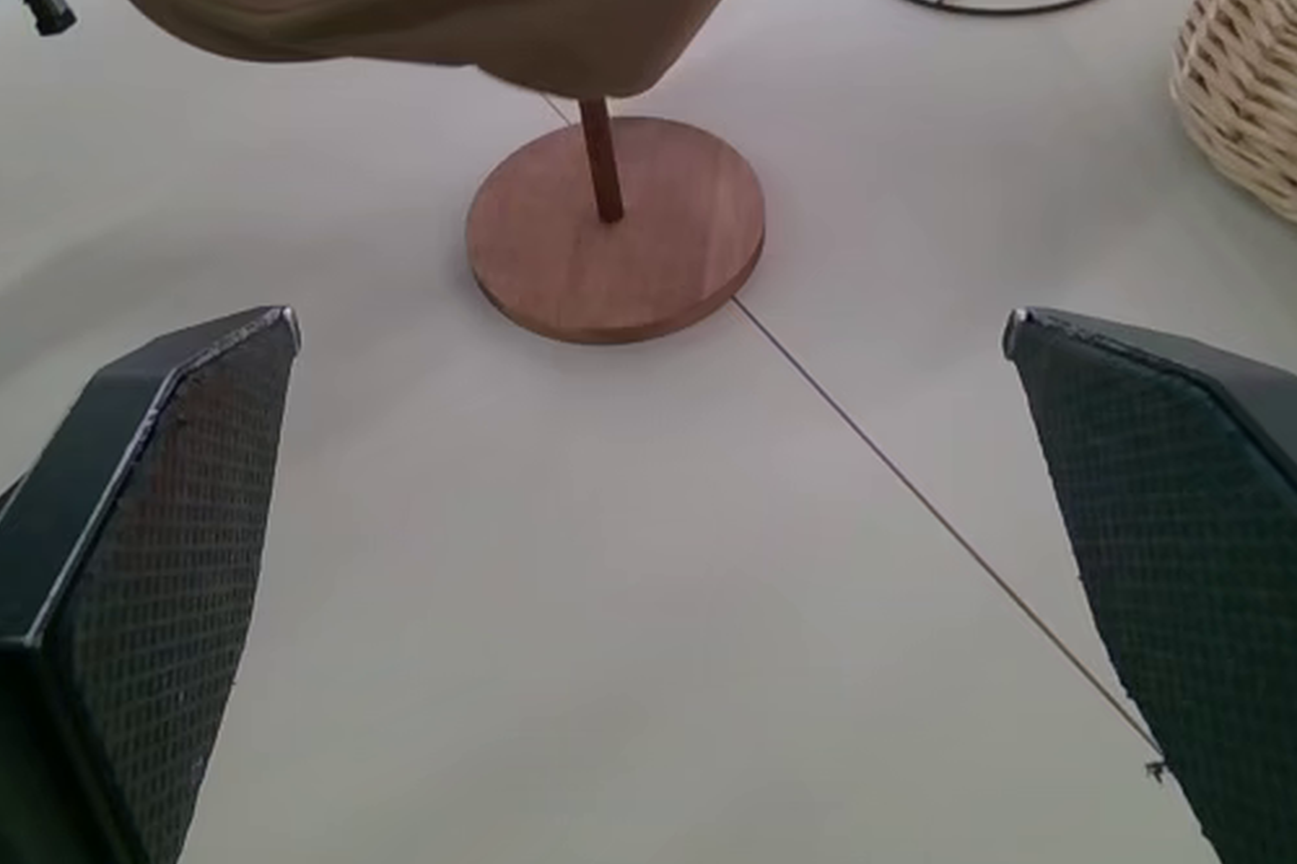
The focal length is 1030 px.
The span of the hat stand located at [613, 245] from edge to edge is 5.5 in.
